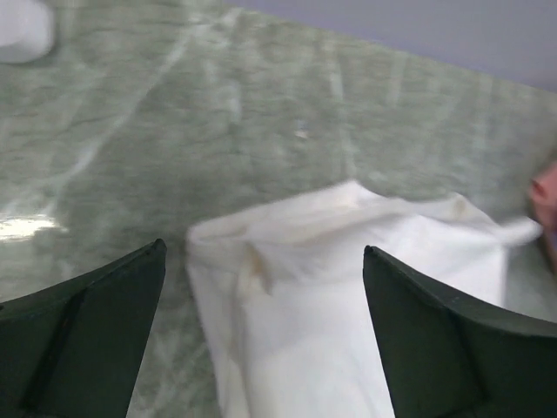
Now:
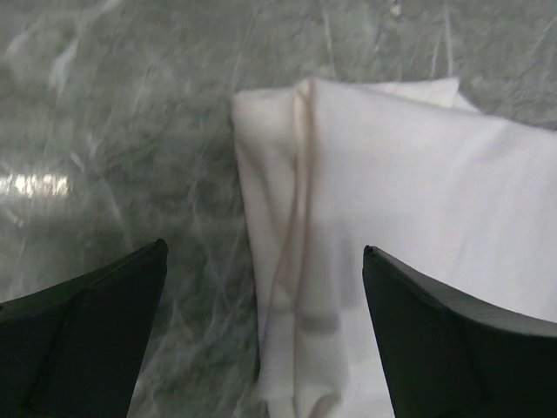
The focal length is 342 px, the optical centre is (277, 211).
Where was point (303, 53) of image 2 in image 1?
[228, 179]
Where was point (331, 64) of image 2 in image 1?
[251, 182]
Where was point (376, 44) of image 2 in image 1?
[288, 162]
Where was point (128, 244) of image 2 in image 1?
hidden
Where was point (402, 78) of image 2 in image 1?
[312, 185]
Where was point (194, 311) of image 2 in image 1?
[147, 383]
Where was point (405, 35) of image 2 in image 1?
[311, 151]
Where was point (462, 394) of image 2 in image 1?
on the gripper
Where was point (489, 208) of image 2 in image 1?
hidden
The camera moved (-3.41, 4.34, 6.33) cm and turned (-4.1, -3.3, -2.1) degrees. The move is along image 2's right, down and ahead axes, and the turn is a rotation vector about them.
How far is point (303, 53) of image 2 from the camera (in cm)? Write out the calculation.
Same point in image 1: (228, 179)
Lens distortion: small
Without the rotation = (228, 179) rotated by (4.1, 3.3, 2.1) degrees = (249, 153)
Shift in y = 153 − 53 = 100 px
Pixels from centre = 153 − 211 = -58 px
Depth = (focal length × move down − pixels from centre × move ahead) / shift = (342 × 4.34 − (-58) × 6.33) / 100 = (1484.28 − (-367.14)) / 100 = 1851.42 / 100 = 18.5 cm
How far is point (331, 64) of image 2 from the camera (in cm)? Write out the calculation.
Same point in image 1: (251, 182)
Lens distortion: small
Without the rotation = (251, 182) rotated by (4.1, 3.3, 2.1) degrees = (272, 157)
Shift in y = 157 − 64 = 93 px
Pixels from centre = 157 − 211 = -54 px
Depth = (focal length × move down − pixels from centre × move ahead) / shift = (342 × 4.34 − (-54) × 6.33) / 93 = (1484.28 − (-341.82)) / 93 = 1826.1 / 93 = 19.6 cm
